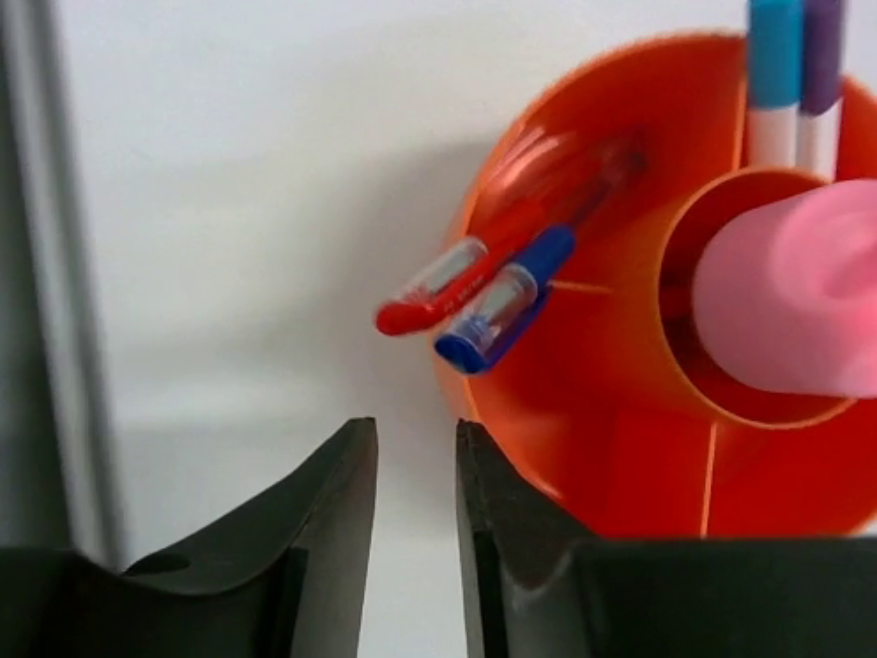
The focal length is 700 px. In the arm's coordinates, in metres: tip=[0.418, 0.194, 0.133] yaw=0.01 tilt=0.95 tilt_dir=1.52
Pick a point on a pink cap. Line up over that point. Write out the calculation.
Pink cap: at (833, 289)
Where the gripper would land: (399, 423)
Gap right in the picture ≈ 0.074 m
Gap up in the picture ≈ 0.027 m
Picture right, in the arm's axes = (cos(yaw), sin(yaw)) = (cos(0.01), sin(0.01)) = (1.000, 0.010)
Picture up, in the arm's axes = (-sin(yaw), cos(yaw)) = (-0.010, 1.000)
Move = gap right × picture right + gap up × picture up = 0.074 × (1.000, 0.010) + 0.027 × (-0.010, 1.000) = (0.074, 0.028) m
Goal = tip + move = (0.418, 0.194) + (0.074, 0.028) = (0.492, 0.222) m
Length of the move = √(0.074² + 0.028²) = 0.079 m
Already lined up (within 0.02 m)? 0.079 ≥ 0.02, so no
